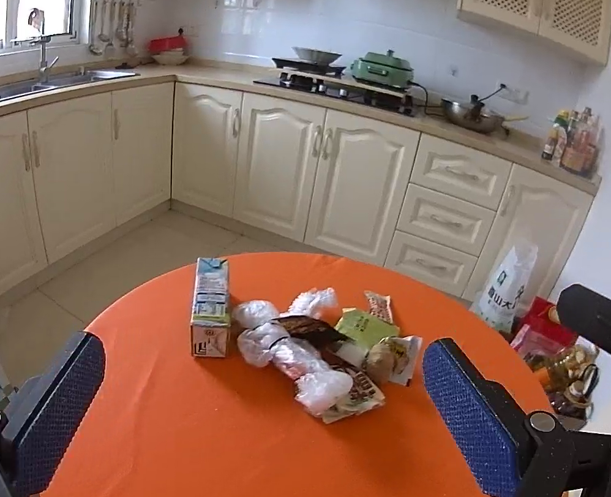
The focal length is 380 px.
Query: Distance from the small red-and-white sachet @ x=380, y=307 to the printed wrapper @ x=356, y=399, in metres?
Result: Somewhere around 0.159 metres.
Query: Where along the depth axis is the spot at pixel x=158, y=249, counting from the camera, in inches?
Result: 71.3 inches or so.
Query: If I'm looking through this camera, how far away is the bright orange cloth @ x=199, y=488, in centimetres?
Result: Roughly 26.0 centimetres.
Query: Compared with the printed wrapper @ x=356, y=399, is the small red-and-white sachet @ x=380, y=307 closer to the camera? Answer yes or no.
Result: no
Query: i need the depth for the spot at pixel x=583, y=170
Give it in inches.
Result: Approximately 53.3 inches.
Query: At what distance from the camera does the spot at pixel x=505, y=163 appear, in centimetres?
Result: Estimated at 162.8 centimetres.
